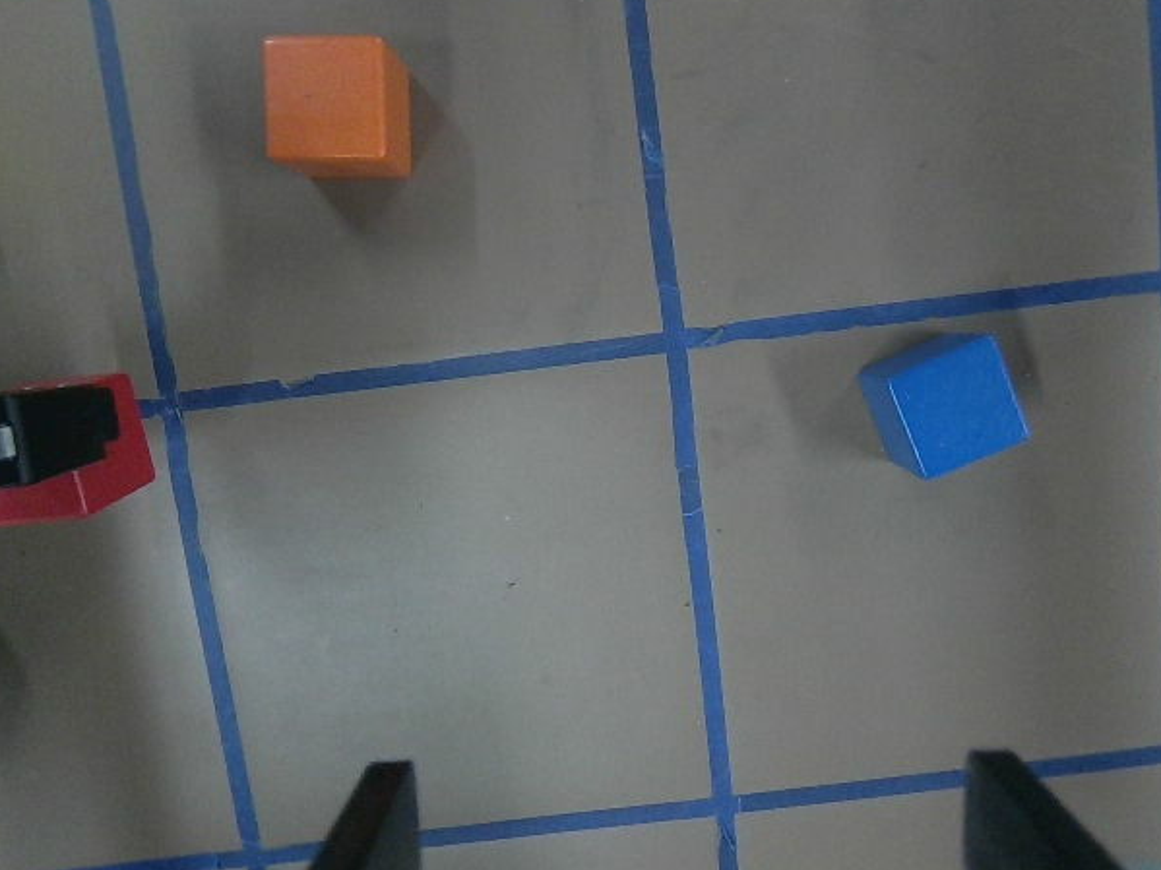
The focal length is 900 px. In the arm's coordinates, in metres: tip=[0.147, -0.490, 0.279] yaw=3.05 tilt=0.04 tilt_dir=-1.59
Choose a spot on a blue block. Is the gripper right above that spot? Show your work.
Blue block: at (944, 403)
Going straight down, the gripper lands at: (646, 526)
Offset right in the image ≈ 0.127 m
Offset up in the image ≈ 0.058 m
Image right, in the arm's axes = (cos(yaw), sin(yaw)) = (cos(3.05), sin(3.05)) = (-0.996, 0.091)
Image up, in the arm's axes = (-sin(yaw), cos(yaw)) = (-0.091, -0.996)
Move = offset right · image right + offset up · image up = 0.127 · (-0.996, 0.091) + 0.058 · (-0.091, -0.996) = (-0.132, -0.046) m
New position = tip + move = (0.147, -0.490) + (-0.132, -0.046) = (0.015, -0.536) m
Length of the move = √((-0.132)² + (-0.046)²) = 0.140 m
Lined up (within 0.02 m)? 0.140 ≥ 0.02, so no
